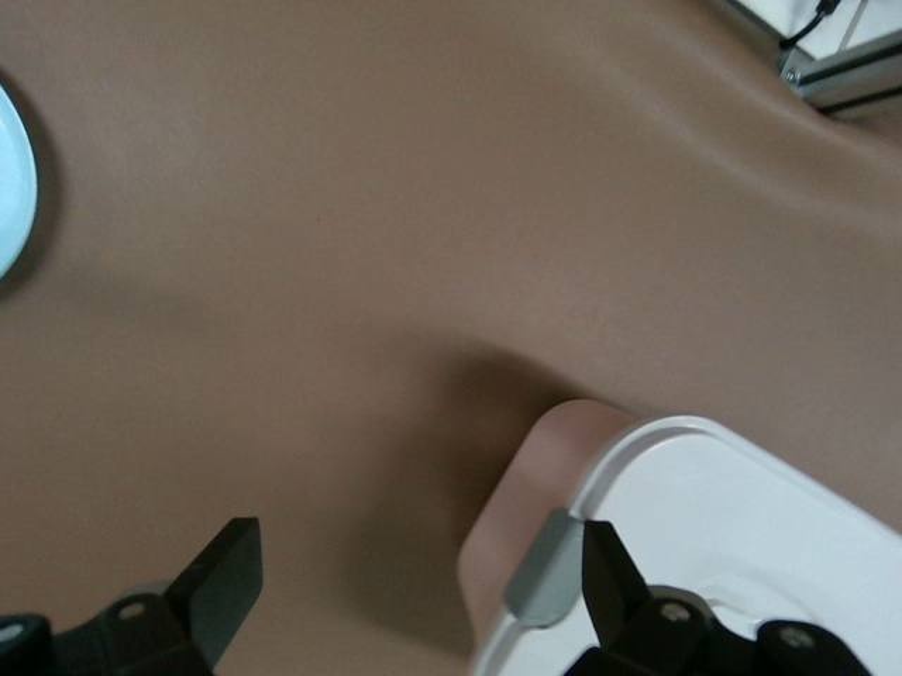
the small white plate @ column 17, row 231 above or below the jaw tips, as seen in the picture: Above.
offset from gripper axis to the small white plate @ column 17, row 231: Left 25.8 cm, up 11.6 cm.
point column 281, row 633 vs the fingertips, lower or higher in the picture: Lower.
